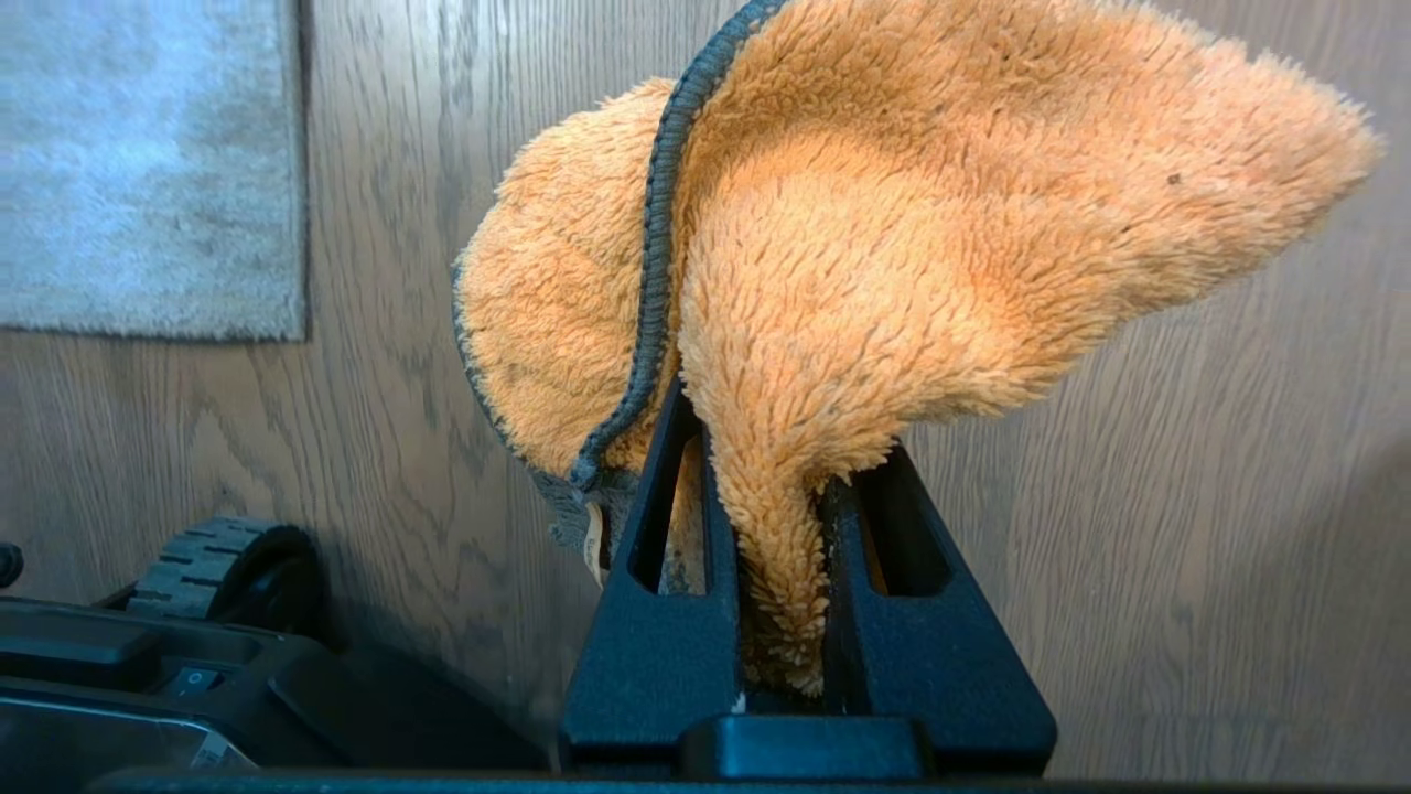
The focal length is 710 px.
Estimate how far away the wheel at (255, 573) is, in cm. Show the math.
True span ≈ 11.5 cm
Opposite edges: (157, 561), (323, 582)
Span in pixels = √((323 - 157)² + (582 - 561)²) = 167 px
Distance = focal length · true span / span in pixels = 710 · 11.5 / 167 = 48.9 cm
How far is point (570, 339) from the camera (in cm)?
12.6
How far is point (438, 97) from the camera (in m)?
0.488
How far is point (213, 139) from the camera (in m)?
0.477
